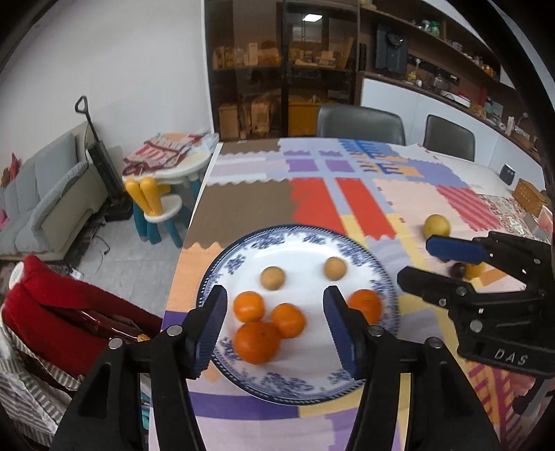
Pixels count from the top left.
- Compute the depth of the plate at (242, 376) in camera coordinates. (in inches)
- 6 inches
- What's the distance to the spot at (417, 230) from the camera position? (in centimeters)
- 30 centimeters
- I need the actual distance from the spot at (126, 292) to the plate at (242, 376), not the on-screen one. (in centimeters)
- 121 centimeters
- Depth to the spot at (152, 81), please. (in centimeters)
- 101 centimeters
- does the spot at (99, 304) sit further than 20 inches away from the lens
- no
